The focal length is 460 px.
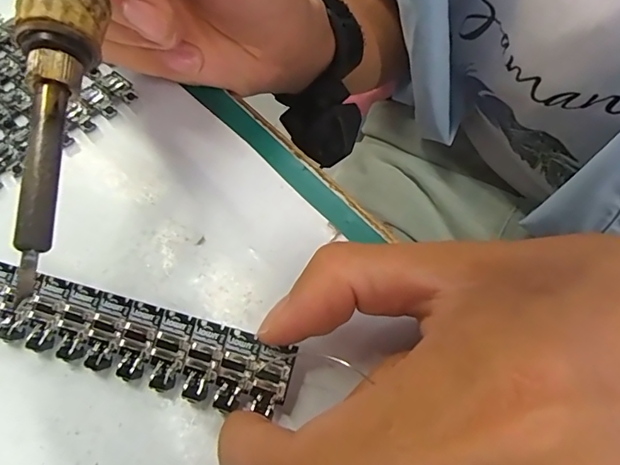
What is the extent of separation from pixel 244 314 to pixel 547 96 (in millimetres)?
200

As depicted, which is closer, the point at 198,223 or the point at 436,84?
the point at 198,223

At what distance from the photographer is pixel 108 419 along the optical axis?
0.141 metres

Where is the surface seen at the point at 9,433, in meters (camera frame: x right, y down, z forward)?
(-0.092, 0.061, 0.140)

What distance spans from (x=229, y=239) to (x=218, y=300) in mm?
23

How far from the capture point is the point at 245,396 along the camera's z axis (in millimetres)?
137

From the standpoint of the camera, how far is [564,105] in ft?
0.812

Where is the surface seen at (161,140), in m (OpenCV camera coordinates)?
(-0.061, -0.038, 0.190)

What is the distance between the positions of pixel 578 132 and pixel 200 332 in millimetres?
239

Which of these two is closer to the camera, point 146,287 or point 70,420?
point 70,420

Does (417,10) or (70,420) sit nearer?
(70,420)

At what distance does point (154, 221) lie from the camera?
176 millimetres

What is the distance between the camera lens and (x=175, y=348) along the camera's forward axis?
0.469ft

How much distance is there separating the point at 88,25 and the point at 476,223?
0.310m

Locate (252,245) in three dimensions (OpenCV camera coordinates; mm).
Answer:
(-21, 5, 169)

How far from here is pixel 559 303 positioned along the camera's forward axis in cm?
9.8

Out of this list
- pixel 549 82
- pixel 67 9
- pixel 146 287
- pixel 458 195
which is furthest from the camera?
pixel 458 195

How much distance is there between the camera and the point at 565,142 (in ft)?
0.894

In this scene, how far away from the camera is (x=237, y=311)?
0.519 ft

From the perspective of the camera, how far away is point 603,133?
25.5cm

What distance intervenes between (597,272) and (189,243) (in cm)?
12.9

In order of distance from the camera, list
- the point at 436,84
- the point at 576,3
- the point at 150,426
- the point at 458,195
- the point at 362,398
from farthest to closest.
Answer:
1. the point at 458,195
2. the point at 436,84
3. the point at 576,3
4. the point at 150,426
5. the point at 362,398

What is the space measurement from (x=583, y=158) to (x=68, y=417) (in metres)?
0.289
